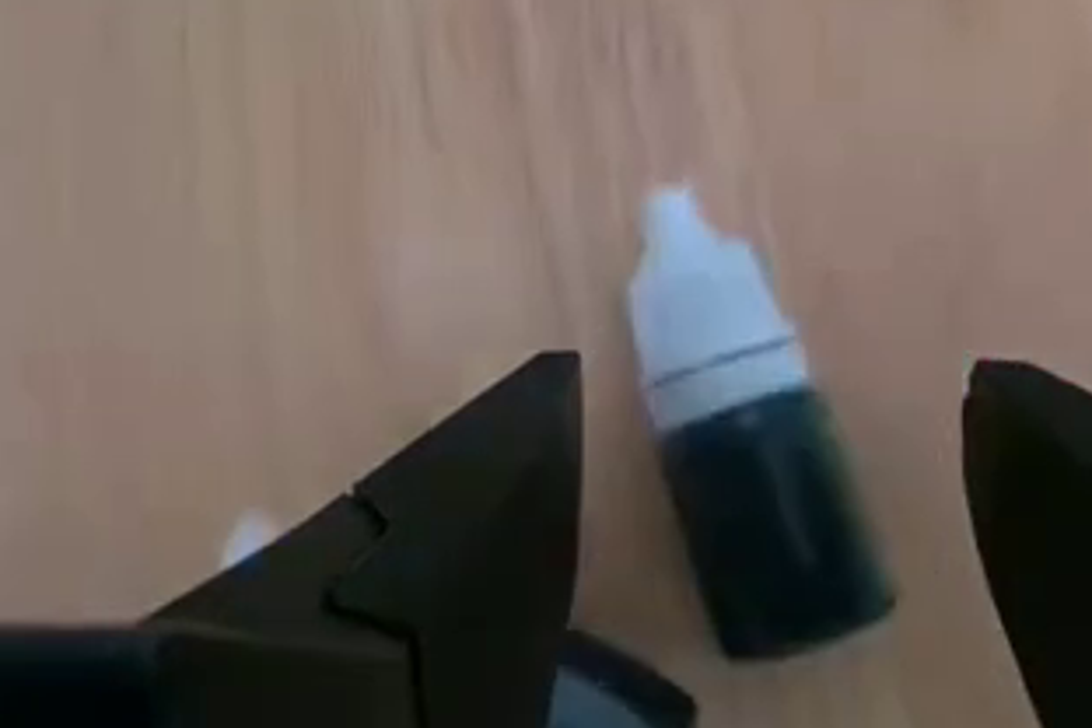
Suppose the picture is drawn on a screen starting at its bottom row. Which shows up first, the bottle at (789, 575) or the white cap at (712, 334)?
The bottle
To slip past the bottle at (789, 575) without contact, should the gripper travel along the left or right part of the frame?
Left
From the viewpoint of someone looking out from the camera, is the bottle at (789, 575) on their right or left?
Right
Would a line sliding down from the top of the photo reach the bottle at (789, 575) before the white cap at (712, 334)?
No
